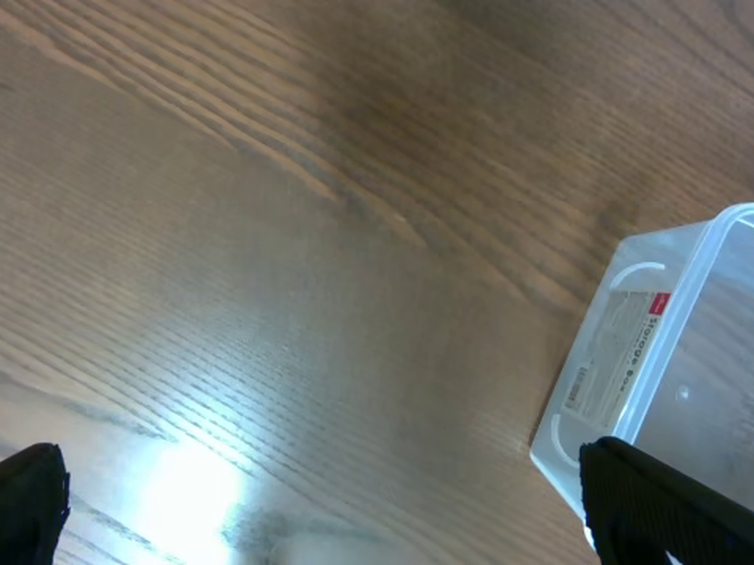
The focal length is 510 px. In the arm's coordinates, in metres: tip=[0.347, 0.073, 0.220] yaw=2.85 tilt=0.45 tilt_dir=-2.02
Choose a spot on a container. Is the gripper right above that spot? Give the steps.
Container: at (699, 377)
Going straight down, the gripper lands at: (311, 332)
Gap right in the image ≈ 0.264 m
Gap up in the image ≈ -0.029 m
Image right, in the arm's axes = (cos(yaw), sin(yaw)) = (cos(2.85), sin(2.85)) = (-0.958, 0.287)
Image up, in the arm's axes = (-sin(yaw), cos(yaw)) = (-0.287, -0.958)
Move = gap right × image right + gap up × image up = 0.264 × (-0.958, 0.287) + (-0.029) × (-0.287, -0.958) = (-0.245, 0.104) m
Target = tip + move = (0.347, 0.073) + (-0.245, 0.104) = (0.102, 0.177) m
Distance to move = √((-0.245)² + 0.104²) = 0.266 m
Lined up (within 0.02 m)? 0.266 ≥ 0.02, so no
